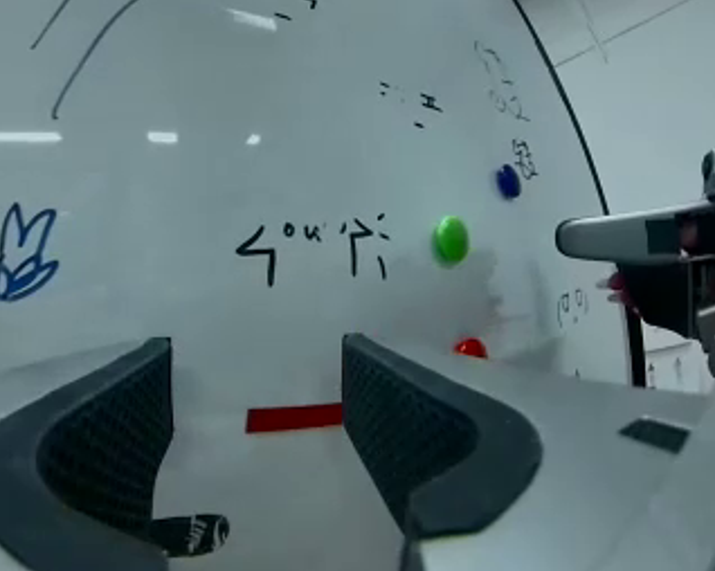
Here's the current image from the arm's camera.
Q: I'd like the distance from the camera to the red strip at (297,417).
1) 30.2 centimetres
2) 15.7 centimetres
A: 2
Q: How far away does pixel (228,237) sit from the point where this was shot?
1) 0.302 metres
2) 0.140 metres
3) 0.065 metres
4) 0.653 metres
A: 2
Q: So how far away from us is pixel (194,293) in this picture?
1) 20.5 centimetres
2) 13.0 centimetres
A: 2
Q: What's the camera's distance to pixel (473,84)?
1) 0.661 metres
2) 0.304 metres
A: 2
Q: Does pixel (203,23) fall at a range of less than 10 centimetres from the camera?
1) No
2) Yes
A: 1
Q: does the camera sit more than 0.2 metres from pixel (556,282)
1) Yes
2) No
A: 1
